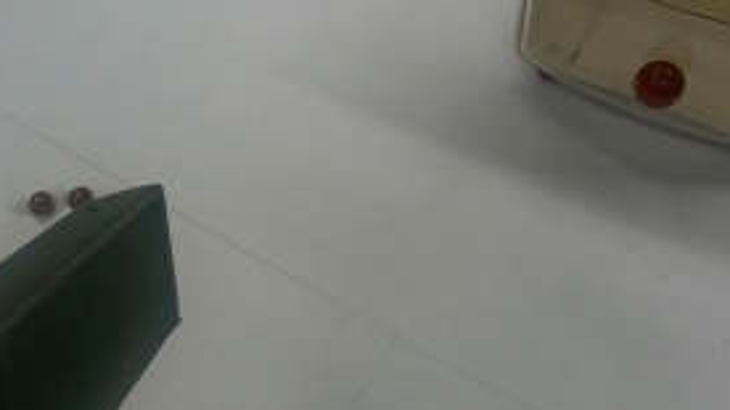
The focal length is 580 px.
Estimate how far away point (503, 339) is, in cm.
21.7
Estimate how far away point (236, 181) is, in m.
0.263
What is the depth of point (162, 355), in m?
0.222
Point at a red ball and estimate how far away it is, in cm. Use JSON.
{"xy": [659, 78], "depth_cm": 20.5}
